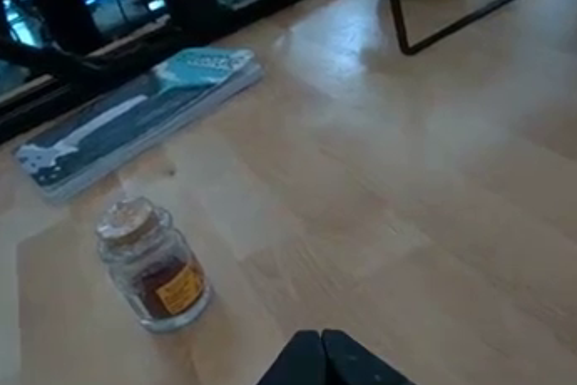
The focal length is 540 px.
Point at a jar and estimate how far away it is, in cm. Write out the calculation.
Location: (148, 255)
Edge pixels: (117, 204), (185, 324)
Size in the image = √((185 − 117)² + (324 − 204)²) = 138 px
Actual size ≈ 6.7 cm
Distance from the camera = focal length × actual size / size in the image = 540 × 6.7 / 138 = 26.2 cm
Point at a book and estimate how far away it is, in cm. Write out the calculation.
Location: (142, 111)
Edge pixels: (32, 179), (243, 50)
Size in the image = √((243 − 32)² + (179 − 50)²) = 247 px
Actual size ≈ 21.8 cm
Distance from the camera = focal length × actual size / size in the image = 540 × 21.8 / 247 = 47.7 cm
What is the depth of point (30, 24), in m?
0.913
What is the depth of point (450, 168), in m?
0.302
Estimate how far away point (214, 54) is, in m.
0.518
